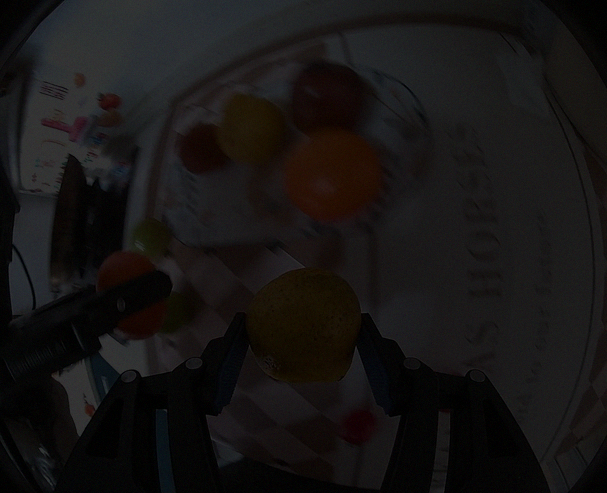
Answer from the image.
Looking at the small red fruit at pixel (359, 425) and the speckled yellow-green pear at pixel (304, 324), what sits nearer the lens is the speckled yellow-green pear.
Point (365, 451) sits 154 mm from the camera.
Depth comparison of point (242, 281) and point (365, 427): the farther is point (242, 281).
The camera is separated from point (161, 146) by 311 mm.
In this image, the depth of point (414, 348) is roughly 150 mm.
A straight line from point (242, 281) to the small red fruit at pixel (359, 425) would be 163 mm long.
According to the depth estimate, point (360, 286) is 172 mm from the camera.
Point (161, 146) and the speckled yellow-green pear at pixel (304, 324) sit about 386 mm from each other.
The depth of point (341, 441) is 165 mm.
